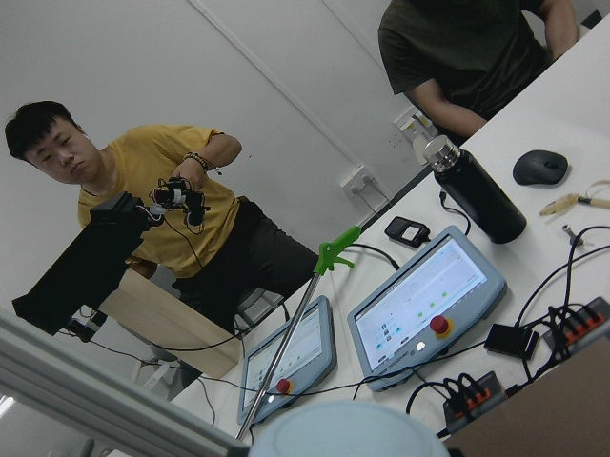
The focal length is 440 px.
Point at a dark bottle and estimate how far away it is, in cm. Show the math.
Position in the image: (460, 175)
Endpoints: (430, 141), (516, 236)
Size in pixels = √((516 - 430)² + (236 - 141)²) = 128 px
True size ≈ 23.8 cm
Depth = focal length × true size / size in pixels = 440 × 23.8 / 128 = 81.8 cm
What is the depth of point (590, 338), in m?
0.572
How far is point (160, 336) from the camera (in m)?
1.112
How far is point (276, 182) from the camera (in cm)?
235.2
